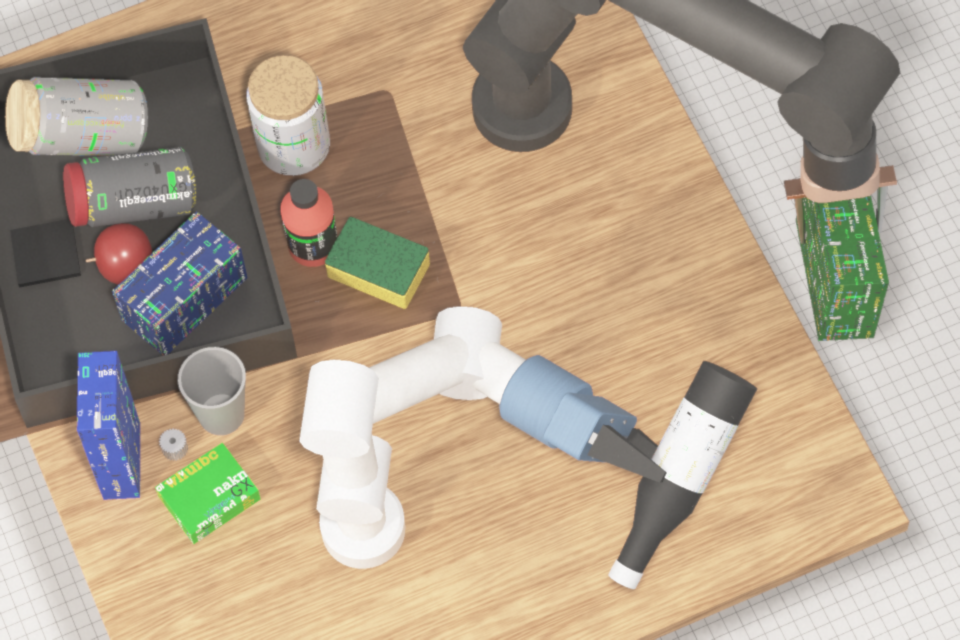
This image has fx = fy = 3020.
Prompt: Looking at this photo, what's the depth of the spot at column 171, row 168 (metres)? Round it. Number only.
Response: 3.3

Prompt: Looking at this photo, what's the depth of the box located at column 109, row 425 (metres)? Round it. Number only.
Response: 3.0

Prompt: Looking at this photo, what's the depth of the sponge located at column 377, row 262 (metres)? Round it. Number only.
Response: 3.3

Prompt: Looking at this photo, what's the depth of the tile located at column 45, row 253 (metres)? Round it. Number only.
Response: 3.3

